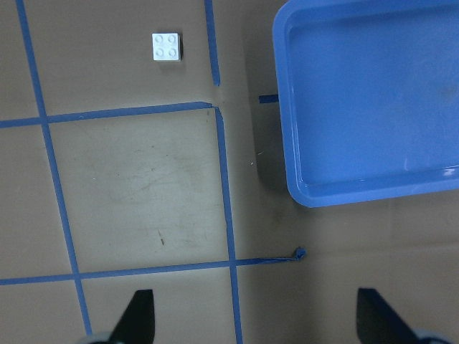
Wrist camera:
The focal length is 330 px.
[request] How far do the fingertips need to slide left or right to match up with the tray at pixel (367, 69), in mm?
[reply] Right by 167mm.
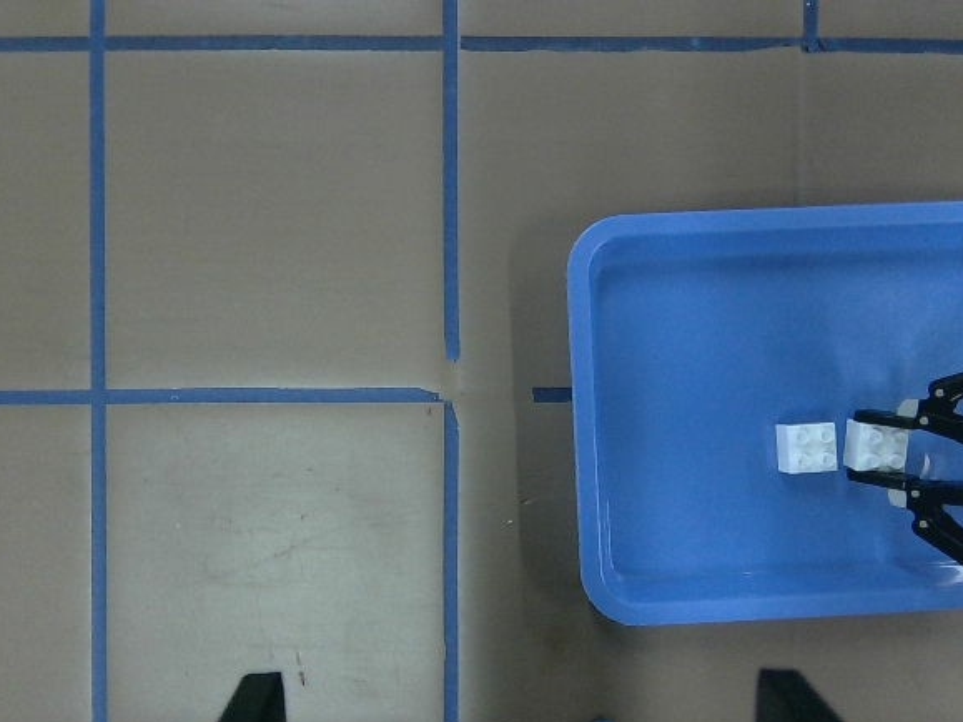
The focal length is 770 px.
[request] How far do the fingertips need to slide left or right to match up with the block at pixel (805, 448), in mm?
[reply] Right by 209mm.
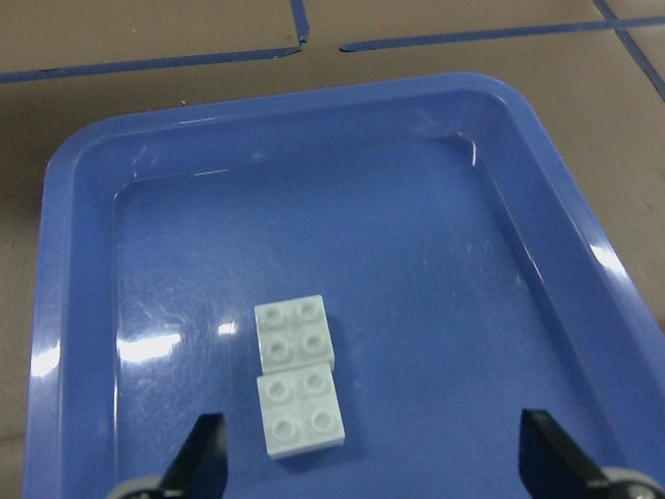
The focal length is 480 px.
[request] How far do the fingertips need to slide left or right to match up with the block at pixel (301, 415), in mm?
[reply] Left by 26mm.
